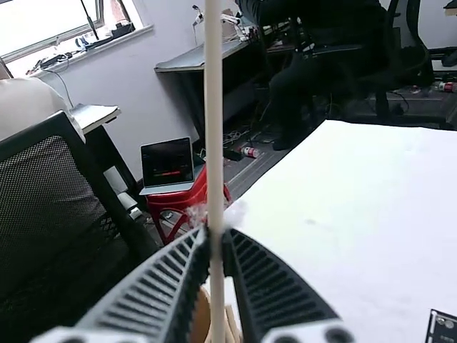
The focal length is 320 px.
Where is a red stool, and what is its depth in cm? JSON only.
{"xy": [176, 201], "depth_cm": 130.7}
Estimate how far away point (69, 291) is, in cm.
74.1
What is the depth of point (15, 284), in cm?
65.9
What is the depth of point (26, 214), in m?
0.624
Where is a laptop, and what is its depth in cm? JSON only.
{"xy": [167, 161], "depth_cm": 135.5}
